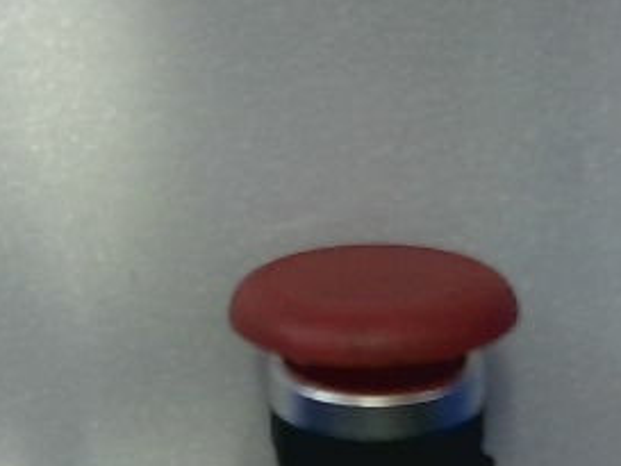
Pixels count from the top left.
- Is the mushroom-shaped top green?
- No, it's red.
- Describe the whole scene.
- A red, rounded button with a wide cap sits near the bottom of the view, on a shiny metallic ring above a black base. Behind it is a plain grey surface, brighter toward the left. Nothing else is clearly visible.
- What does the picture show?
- A red mushroom-shaped push button with a silver collar and black base against a plain grey surface.
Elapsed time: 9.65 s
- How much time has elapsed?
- 9.65 s
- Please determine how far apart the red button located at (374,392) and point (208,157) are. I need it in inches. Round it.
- 2 inches
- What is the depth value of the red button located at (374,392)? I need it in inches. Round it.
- 5 inches
